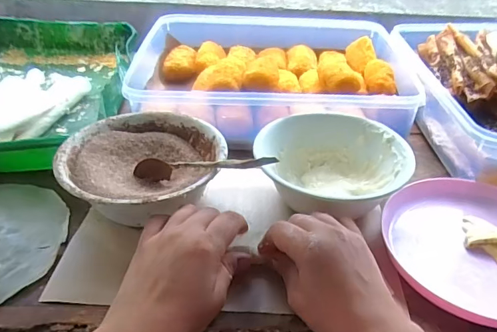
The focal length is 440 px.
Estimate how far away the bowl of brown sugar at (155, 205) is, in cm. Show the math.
Endpoints: (54, 156), (227, 156)
True size ≈ 17.2 cm
Apparent size = 227 − 54 = 173 px
Depth = focal length × true size ÷ apparent size = 440 × 17.2 ÷ 173 = 43.7 cm
